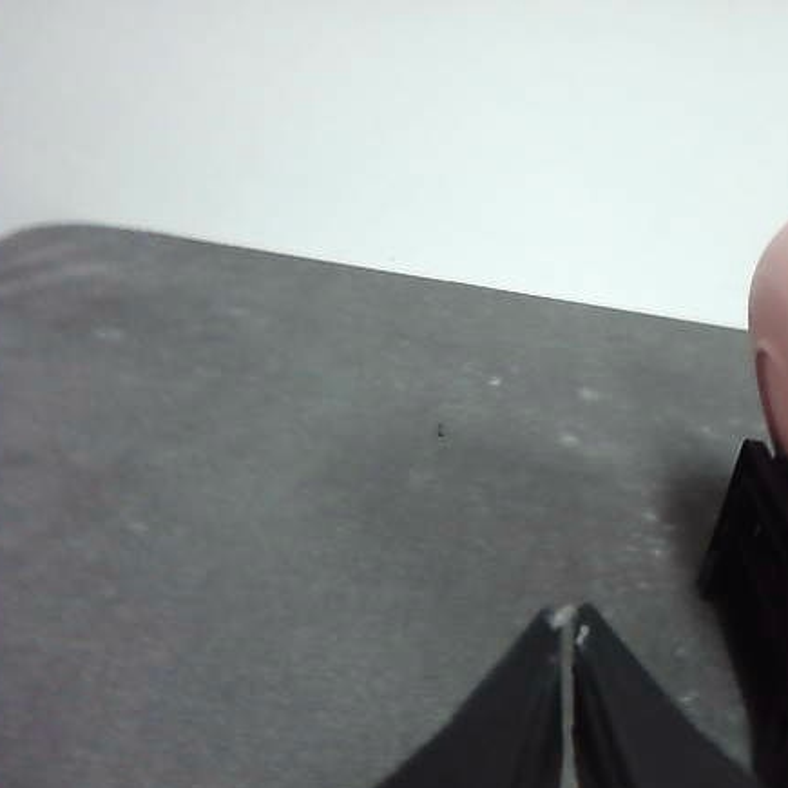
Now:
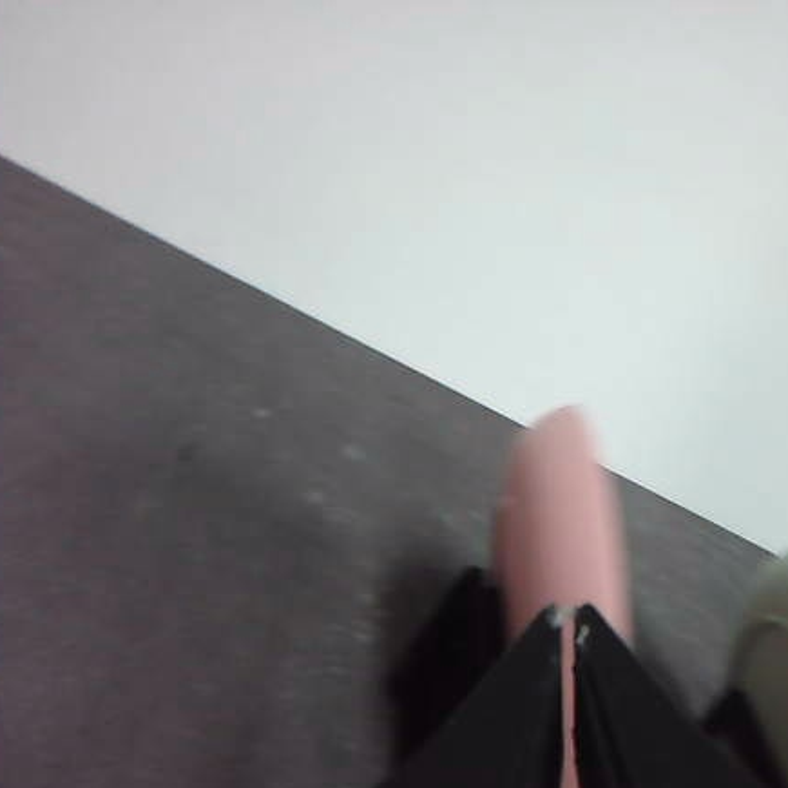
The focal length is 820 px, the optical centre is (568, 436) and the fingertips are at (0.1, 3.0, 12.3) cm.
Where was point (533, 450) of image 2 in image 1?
[778, 262]
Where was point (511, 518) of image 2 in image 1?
[778, 365]
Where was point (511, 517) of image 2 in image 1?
[778, 363]
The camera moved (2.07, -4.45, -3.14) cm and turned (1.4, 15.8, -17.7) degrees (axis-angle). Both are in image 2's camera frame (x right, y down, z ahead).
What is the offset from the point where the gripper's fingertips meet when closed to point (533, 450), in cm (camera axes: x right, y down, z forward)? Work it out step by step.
In image 1: (778, 262)
Lens distortion: small
With the camera's turn undone = (778, 262) rotated by (-1.4, -15.8, 17.7) degrees = (588, 324)
Disparity in y = 324 - 450 = -126 px
Pixels from centre = 324 - 436 = -112 px
Depth = (focal length * move down - pixels from centre * move ahead) / disparity = (820 * (-4.45) - (-112) * (-3.14)) / (-126) = (-3649 - 351.68) / (-126) = -4000.68 / (-126) = 31.8 cm
Right of the camera = (x - centre x) * depth / focal length = (533 - 568) * 31.8 / 820 = -1.4 cm
Down from the camera = (y - centre y) * depth / focal length = (450 - 436) * 31.8 / 820 = 0.5 cm
From the fingertips = (right, down, depth) - fingertips = (-1.4, 0.5, 31.8) - (0.1, 3.0, 12.3) = (-1.5, -2.5, 19.5) cm
Between the fingers? no
